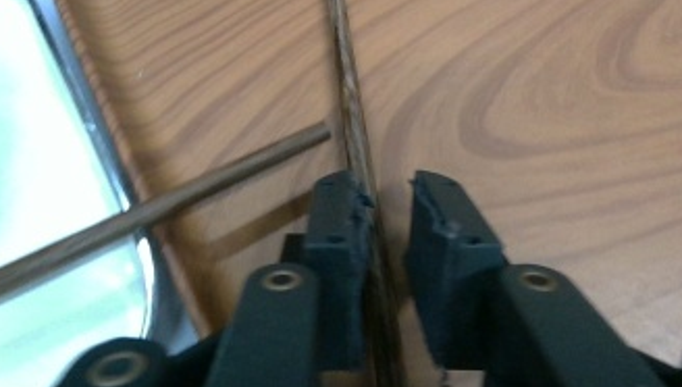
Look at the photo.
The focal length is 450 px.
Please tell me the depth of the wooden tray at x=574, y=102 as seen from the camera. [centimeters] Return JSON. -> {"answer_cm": 12}
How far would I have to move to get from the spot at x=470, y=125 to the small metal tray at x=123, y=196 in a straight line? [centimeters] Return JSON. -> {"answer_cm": 9}
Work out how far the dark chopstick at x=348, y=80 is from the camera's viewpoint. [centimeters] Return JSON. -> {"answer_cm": 13}
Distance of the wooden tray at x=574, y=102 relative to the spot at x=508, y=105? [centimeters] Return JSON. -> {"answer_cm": 2}
